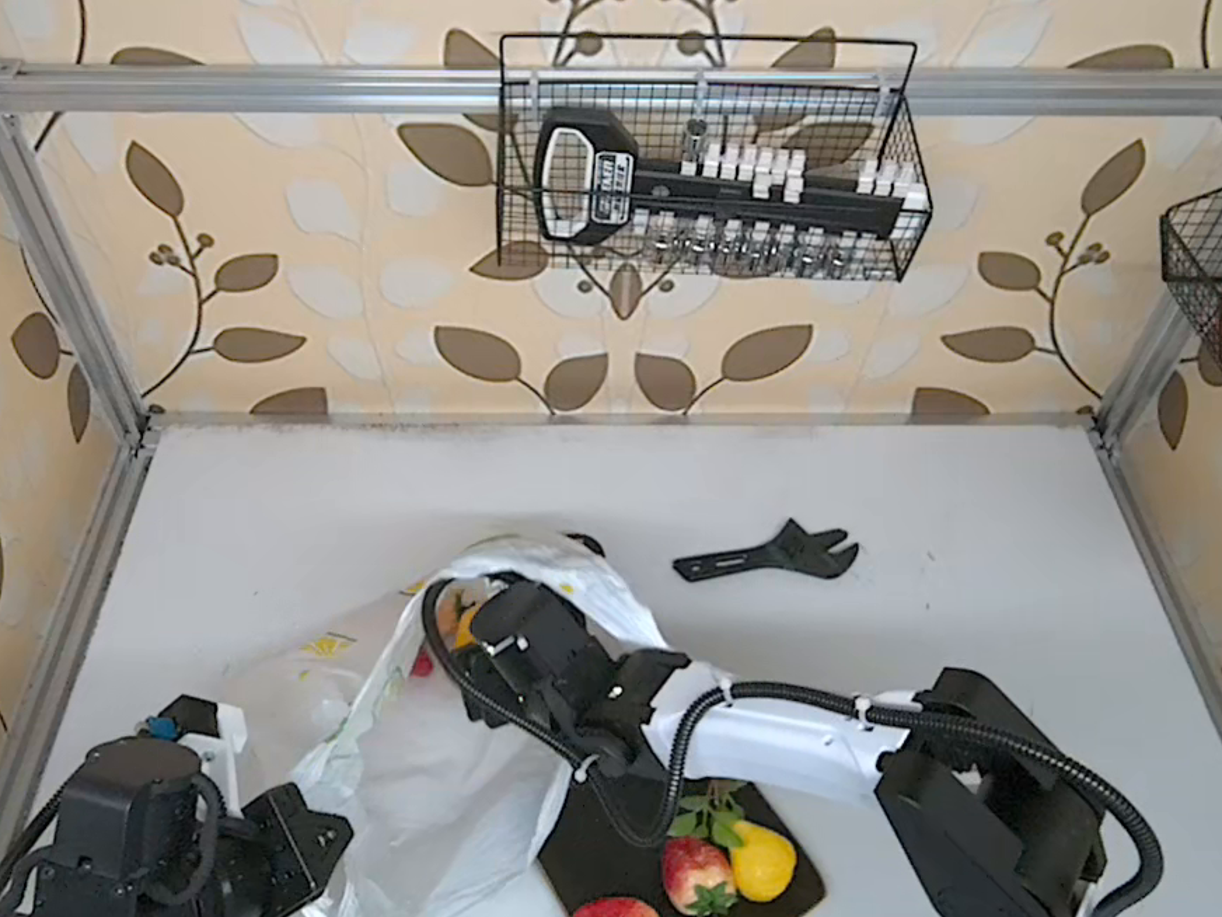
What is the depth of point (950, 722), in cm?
56.6
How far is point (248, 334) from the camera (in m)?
1.186
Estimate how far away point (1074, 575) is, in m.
1.092
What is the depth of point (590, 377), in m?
1.224
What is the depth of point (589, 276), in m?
1.113
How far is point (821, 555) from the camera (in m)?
1.094
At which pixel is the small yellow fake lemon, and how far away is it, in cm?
(767, 863), 83.8 cm
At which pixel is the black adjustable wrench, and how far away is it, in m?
(824, 554), 1.095 m
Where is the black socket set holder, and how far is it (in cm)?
(593, 177), 85.5 cm
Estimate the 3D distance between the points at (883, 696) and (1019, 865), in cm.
10.6
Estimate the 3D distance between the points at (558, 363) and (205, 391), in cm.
42.9
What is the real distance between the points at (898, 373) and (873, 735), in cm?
75.7
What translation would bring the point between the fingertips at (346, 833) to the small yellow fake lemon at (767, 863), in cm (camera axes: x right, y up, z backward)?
31.3, -6.6, -14.2
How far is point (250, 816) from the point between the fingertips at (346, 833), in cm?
10.6
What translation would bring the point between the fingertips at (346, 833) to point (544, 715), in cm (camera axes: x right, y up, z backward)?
13.3, 7.3, -3.5
